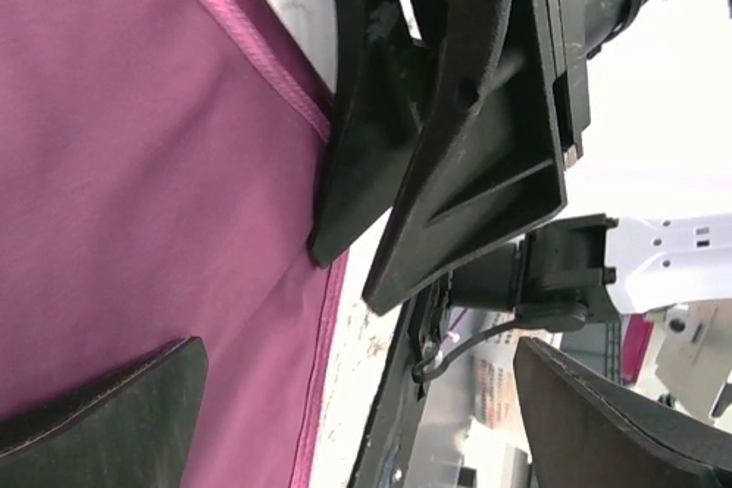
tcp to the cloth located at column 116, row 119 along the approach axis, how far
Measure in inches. The cloth located at column 116, row 119: 0.9 in.
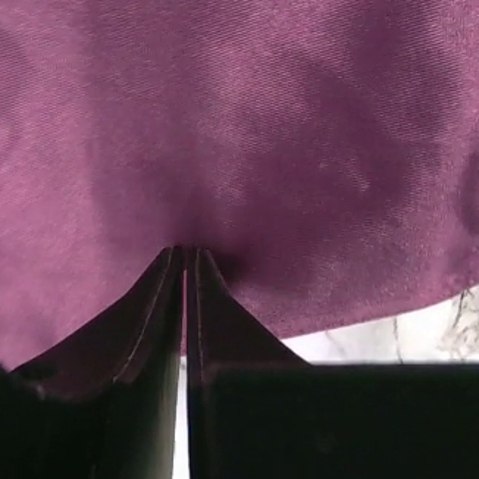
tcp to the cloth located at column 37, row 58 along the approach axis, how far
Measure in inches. The cloth located at column 37, row 58: 0.9 in.
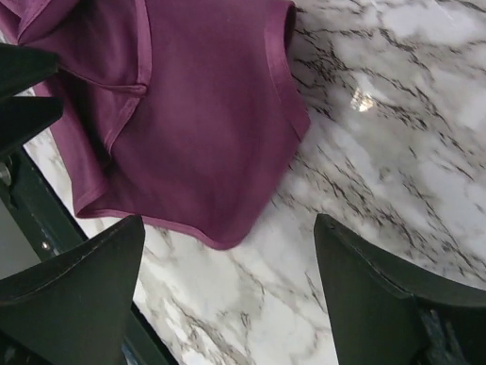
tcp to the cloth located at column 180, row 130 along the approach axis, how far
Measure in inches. The cloth located at column 180, row 130: 3.1 in.
